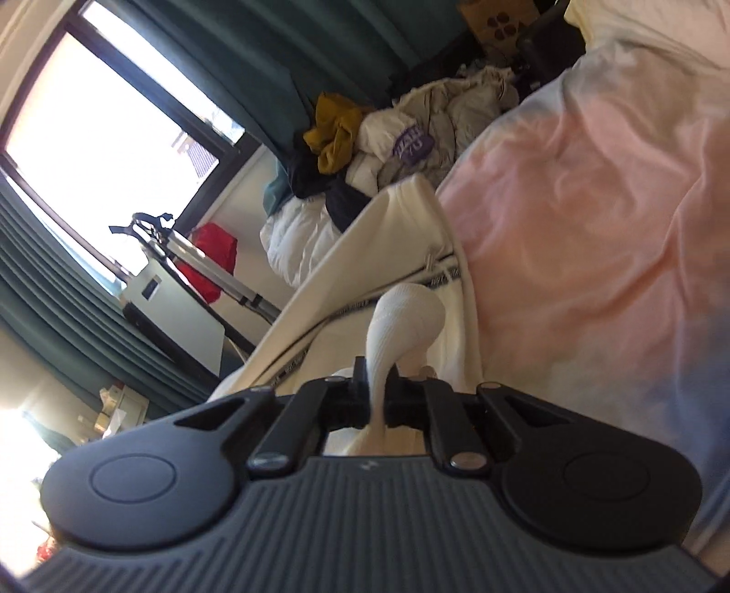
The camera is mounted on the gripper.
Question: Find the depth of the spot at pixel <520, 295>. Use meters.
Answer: 0.27 m

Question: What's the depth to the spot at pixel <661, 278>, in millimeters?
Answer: 174 mm

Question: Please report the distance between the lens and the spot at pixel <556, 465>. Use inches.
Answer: 2 in

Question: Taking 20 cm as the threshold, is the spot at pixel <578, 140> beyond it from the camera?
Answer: yes

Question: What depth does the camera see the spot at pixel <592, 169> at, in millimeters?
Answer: 268 mm

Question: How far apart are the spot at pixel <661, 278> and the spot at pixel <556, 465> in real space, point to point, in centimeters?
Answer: 22 cm

